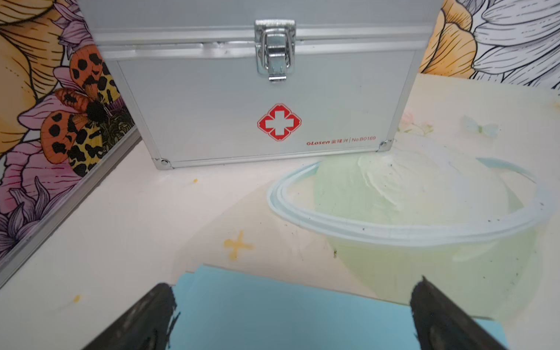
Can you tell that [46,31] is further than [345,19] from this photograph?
Yes

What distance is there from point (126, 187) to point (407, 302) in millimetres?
251

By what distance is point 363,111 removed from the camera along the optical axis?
0.722ft

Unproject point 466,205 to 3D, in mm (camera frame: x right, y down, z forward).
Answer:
(170, 26, 218)

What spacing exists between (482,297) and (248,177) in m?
0.20

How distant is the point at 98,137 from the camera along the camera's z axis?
0.33m

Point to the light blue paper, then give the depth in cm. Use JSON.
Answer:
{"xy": [287, 327], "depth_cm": 16.5}

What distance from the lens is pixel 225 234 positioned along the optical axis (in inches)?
8.17

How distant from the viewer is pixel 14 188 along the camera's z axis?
0.25 metres

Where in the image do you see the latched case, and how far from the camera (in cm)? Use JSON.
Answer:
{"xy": [256, 104], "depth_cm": 20.6}

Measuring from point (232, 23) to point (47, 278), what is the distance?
212 millimetres

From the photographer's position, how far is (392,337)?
0.16 meters

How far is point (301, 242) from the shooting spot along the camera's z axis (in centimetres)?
20.1

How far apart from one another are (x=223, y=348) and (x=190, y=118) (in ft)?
0.51

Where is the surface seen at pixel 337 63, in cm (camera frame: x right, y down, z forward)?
(4.5, -8.1, 18.6)

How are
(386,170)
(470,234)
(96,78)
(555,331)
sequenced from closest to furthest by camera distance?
(555,331) < (470,234) < (386,170) < (96,78)

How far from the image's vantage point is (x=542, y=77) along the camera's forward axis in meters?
0.34

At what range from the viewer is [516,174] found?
241 millimetres

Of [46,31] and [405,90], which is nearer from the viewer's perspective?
[405,90]
